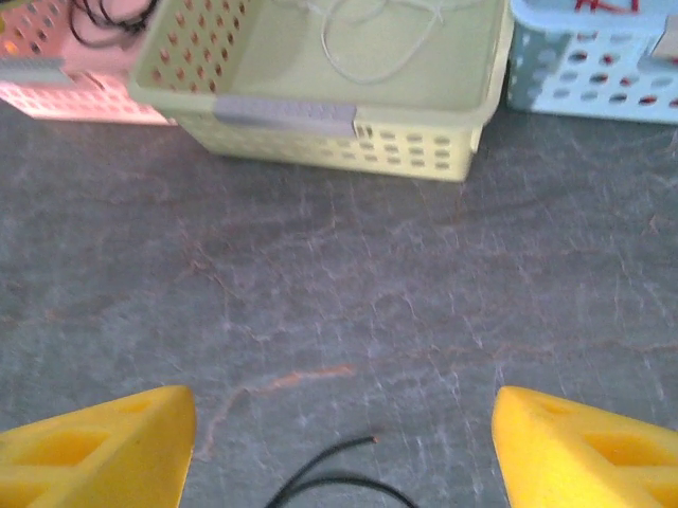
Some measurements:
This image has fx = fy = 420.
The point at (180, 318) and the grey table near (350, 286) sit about 12.0 centimeters from each other.
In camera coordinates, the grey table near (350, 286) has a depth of 26.2 centimeters.
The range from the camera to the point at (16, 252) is 33.7 centimeters.
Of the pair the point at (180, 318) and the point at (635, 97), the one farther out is the point at (180, 318).
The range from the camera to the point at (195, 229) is 30.3 centimeters.
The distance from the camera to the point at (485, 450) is 21.7 centimeters.
